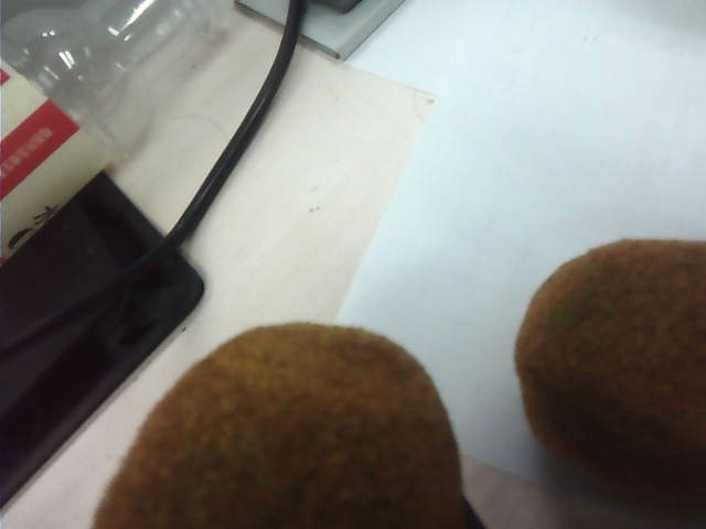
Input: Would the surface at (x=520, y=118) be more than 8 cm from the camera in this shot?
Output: Yes
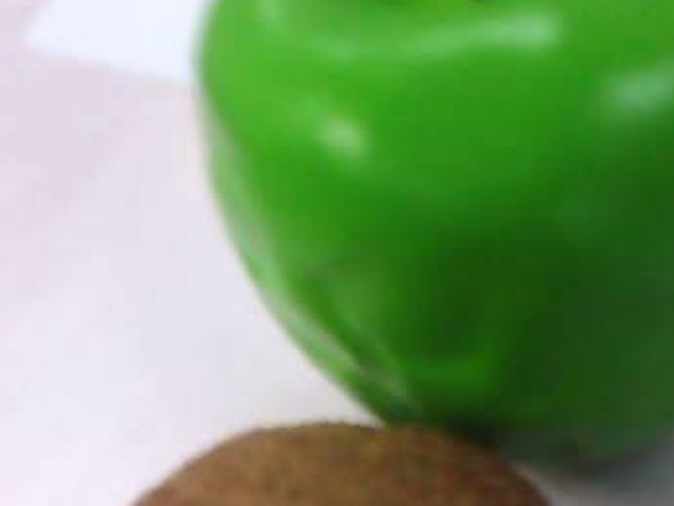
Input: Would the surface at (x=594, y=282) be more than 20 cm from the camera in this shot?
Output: No
